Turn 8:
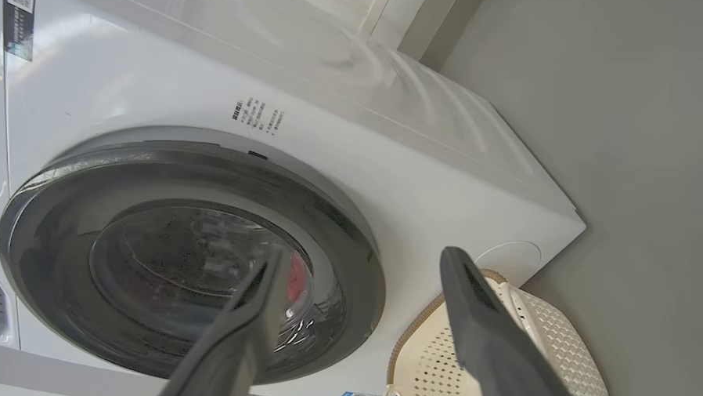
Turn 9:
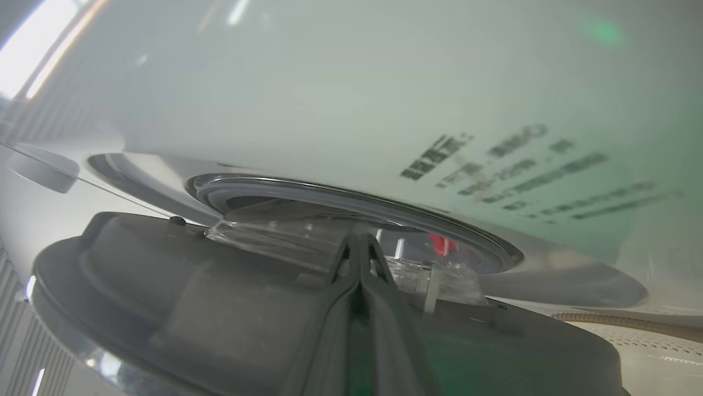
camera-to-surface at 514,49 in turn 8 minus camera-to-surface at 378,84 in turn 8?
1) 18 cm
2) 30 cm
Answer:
2)
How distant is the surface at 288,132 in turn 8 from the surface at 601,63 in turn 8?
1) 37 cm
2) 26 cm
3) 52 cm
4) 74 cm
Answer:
3)
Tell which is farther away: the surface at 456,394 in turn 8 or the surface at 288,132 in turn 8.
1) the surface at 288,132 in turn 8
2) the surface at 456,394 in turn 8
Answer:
2)
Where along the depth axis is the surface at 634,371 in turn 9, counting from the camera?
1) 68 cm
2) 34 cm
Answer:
2)
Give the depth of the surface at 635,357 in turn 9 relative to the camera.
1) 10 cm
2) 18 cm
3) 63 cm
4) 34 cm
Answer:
4)
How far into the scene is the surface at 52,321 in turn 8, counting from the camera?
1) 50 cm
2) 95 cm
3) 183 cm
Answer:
1)
